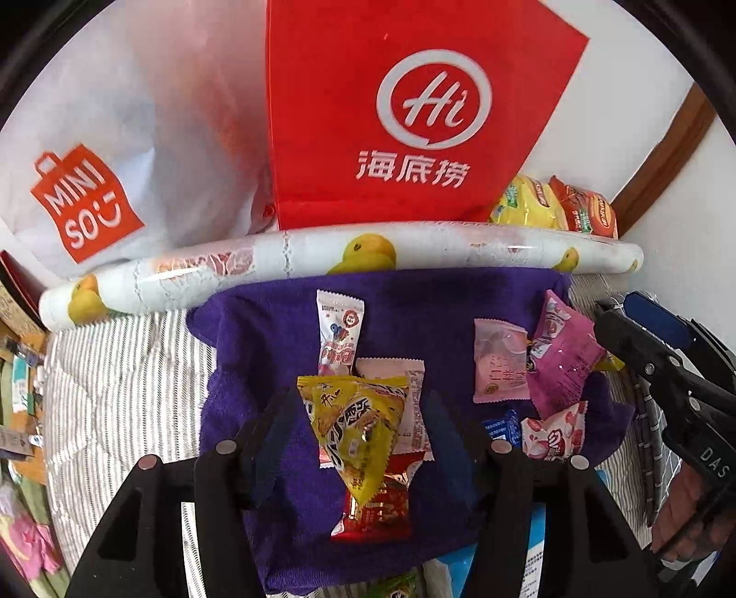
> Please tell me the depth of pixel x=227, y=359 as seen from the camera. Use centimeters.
16.4 centimeters or so.
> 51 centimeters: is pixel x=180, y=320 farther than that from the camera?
No.
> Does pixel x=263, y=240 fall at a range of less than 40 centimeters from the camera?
Yes.
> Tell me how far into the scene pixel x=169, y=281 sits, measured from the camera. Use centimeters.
About 17.1 centimeters.
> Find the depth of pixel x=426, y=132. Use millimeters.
Estimated at 172 millimeters.
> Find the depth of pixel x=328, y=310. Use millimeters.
Estimated at 209 millimeters.
